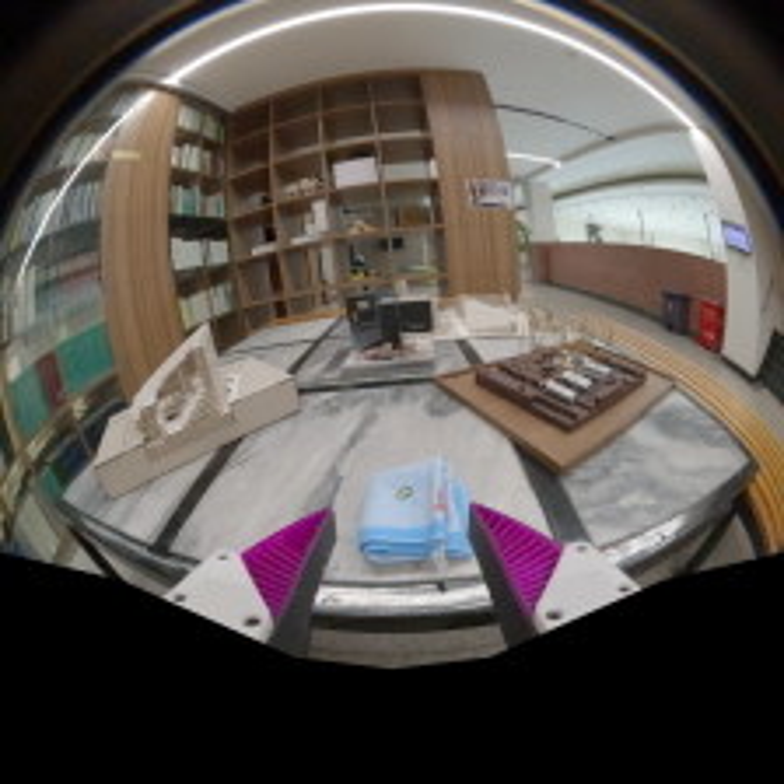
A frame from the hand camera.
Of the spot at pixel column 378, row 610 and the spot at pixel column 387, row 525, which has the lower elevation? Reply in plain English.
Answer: It's the spot at pixel column 378, row 610.
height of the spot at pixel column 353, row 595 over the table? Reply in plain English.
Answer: It's 0 millimeters up.
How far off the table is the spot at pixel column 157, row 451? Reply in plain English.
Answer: Its height is 56 millimeters.
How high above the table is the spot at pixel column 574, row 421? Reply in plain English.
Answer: It's 24 millimeters up.
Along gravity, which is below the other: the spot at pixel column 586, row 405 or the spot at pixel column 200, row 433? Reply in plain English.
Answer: It's the spot at pixel column 586, row 405.
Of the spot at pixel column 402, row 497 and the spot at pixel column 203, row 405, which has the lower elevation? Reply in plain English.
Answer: It's the spot at pixel column 402, row 497.
